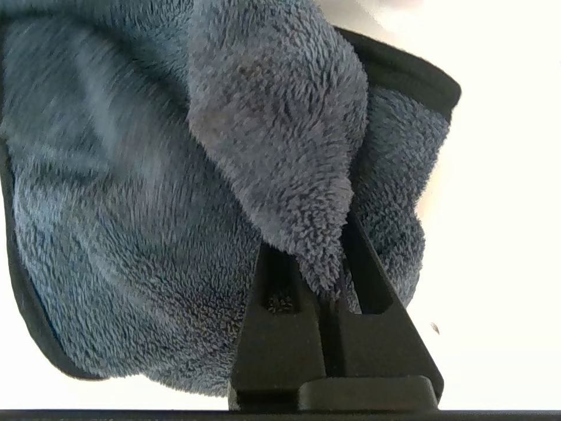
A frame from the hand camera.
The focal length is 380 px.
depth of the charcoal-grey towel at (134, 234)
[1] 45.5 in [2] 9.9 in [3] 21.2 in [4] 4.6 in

[4] 4.6 in

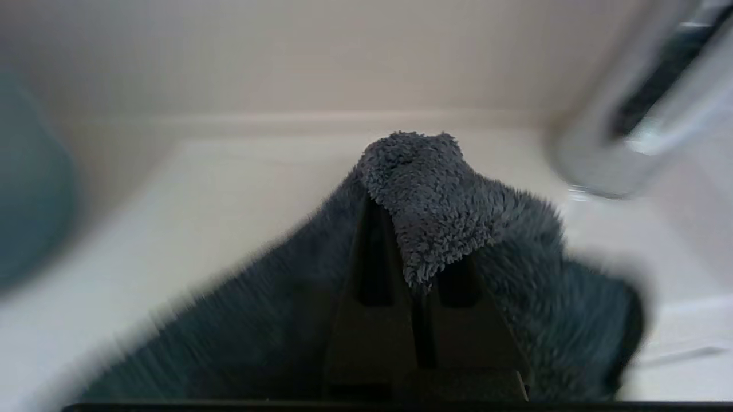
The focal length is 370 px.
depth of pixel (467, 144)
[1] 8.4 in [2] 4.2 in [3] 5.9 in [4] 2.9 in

[1] 8.4 in

